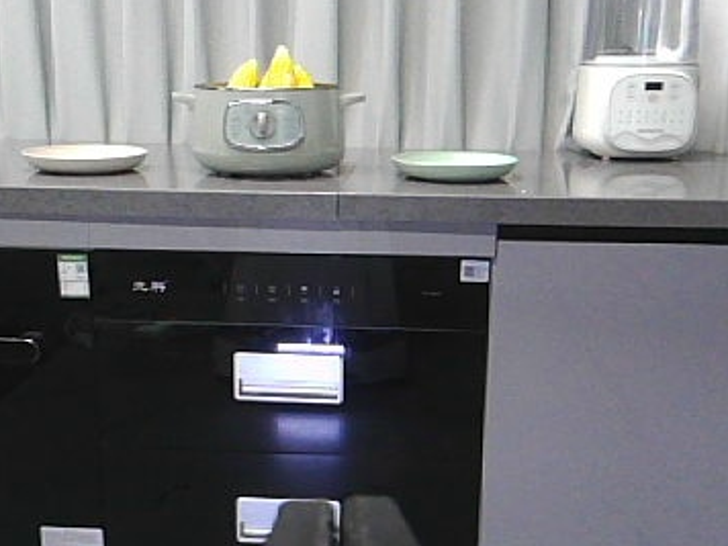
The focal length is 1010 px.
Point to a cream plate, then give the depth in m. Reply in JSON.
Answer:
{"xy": [86, 158], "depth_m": 1.569}

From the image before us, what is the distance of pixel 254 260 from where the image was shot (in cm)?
146.7

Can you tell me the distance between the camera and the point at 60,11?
79.27 inches

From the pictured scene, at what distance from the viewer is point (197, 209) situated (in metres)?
1.446

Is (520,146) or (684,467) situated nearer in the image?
(684,467)

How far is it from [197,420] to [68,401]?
199 mm

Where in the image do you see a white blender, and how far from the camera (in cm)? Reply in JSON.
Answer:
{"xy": [639, 56], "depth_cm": 184.4}

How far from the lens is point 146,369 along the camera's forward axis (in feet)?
4.975

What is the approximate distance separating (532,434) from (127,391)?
0.610 metres

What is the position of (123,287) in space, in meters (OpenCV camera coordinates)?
(-0.353, 0.022, 1.487)

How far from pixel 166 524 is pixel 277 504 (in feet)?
0.590

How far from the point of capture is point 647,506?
59.91 inches

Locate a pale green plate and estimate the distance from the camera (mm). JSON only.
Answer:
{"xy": [455, 166], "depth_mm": 1516}

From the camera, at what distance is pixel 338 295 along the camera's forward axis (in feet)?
4.833

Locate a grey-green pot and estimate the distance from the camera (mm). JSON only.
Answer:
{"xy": [266, 129], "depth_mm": 1507}

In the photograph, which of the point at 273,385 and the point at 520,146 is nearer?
the point at 273,385

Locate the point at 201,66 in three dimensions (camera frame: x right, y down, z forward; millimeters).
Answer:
(-320, -405, 2019)

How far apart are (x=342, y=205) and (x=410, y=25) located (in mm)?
692

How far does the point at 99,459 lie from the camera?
155.4 cm

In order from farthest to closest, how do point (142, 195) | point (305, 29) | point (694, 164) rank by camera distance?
1. point (305, 29)
2. point (694, 164)
3. point (142, 195)

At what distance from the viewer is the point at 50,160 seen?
1.558 m
